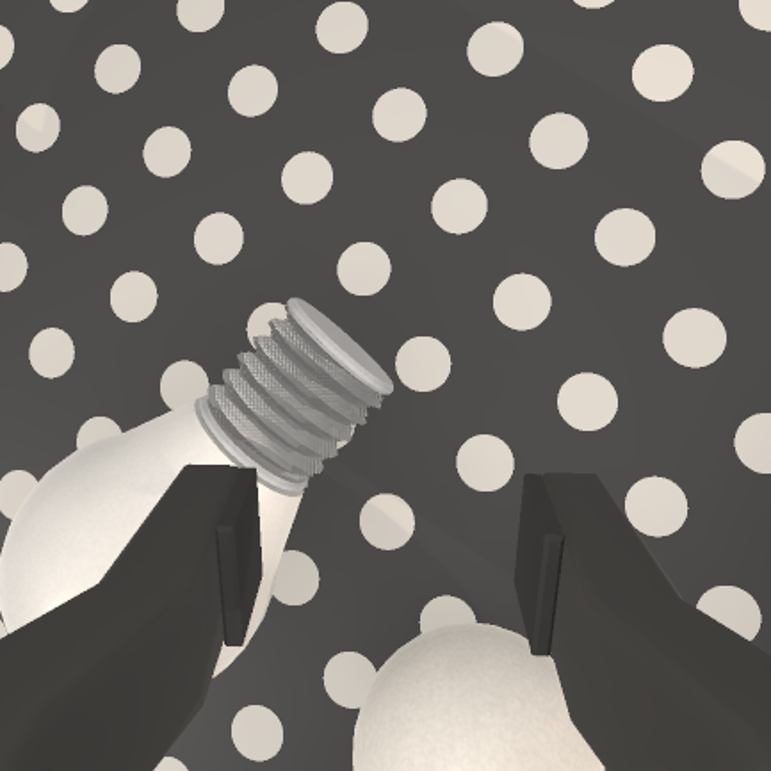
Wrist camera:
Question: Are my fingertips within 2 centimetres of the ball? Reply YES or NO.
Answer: NO

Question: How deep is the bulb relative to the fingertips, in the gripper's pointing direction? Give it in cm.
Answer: 2

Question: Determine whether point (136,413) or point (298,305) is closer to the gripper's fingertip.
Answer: point (298,305)

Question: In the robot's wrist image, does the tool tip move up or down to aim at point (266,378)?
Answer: up

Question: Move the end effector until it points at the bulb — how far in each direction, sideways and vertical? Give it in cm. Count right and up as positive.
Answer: -3, 0

